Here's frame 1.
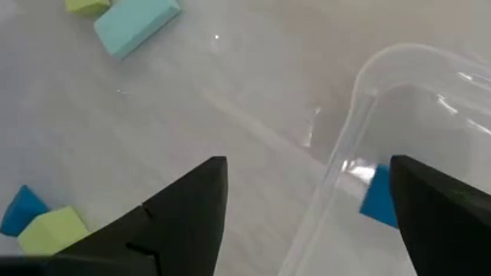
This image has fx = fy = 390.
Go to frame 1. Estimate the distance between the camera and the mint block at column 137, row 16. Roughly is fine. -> 275 millimeters.
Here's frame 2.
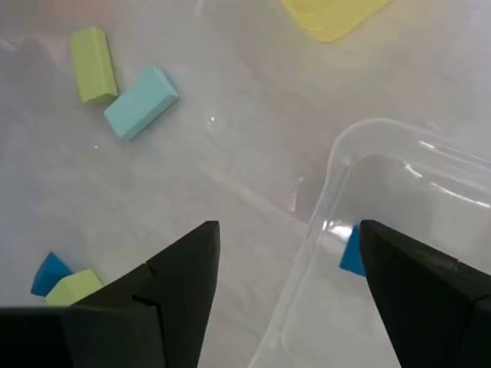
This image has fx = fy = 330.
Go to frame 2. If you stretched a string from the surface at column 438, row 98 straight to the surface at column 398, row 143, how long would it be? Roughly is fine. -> 40 millimeters.
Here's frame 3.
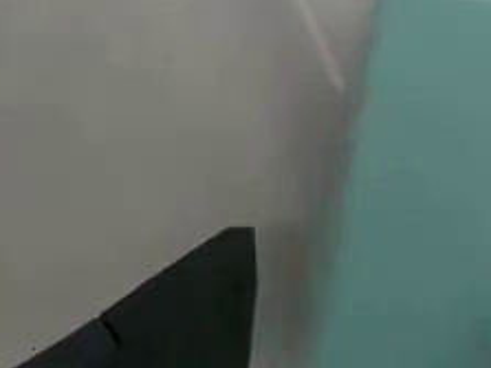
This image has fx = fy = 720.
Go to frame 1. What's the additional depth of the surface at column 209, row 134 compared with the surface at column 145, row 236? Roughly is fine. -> 215 millimeters.
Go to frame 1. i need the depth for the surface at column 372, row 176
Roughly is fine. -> 232 millimeters.
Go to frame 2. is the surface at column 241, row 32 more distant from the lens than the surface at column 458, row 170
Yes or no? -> Yes.
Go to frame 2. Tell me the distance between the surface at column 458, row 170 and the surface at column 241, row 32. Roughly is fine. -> 191 millimeters.
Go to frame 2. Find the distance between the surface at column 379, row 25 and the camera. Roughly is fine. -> 231 millimeters.
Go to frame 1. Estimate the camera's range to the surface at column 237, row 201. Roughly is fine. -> 279 millimeters.
